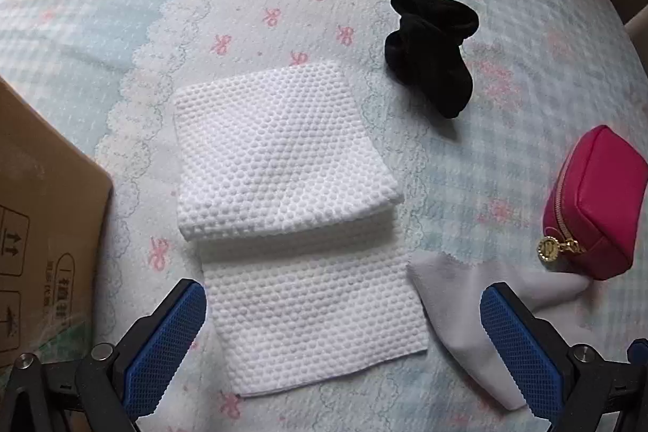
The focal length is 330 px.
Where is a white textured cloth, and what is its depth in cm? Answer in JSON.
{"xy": [278, 152], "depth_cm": 15.1}
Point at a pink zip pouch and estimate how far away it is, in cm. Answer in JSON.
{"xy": [590, 221], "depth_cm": 14.3}
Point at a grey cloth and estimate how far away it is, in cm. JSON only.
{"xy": [449, 286], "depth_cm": 15.3}
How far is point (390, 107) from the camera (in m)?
0.180
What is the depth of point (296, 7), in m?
0.187
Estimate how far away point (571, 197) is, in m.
0.156
